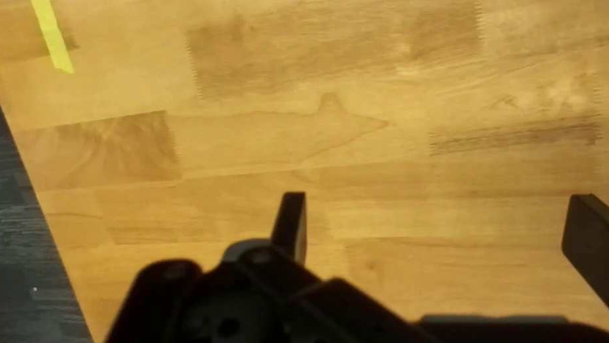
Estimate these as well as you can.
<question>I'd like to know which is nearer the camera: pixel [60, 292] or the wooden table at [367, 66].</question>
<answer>The wooden table at [367, 66]</answer>
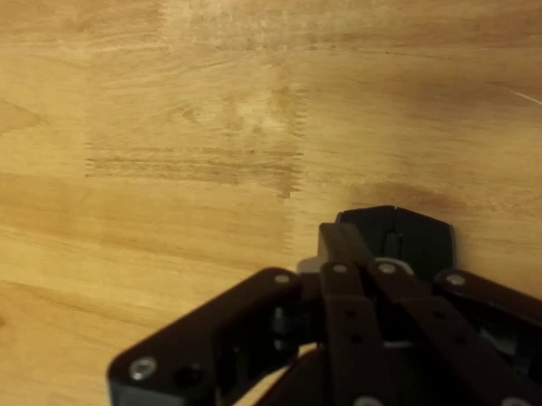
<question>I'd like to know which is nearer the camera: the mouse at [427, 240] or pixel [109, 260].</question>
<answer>The mouse at [427, 240]</answer>
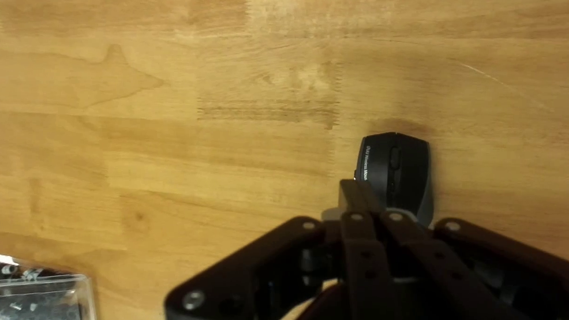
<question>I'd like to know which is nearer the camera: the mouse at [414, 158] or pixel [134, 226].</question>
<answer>The mouse at [414, 158]</answer>
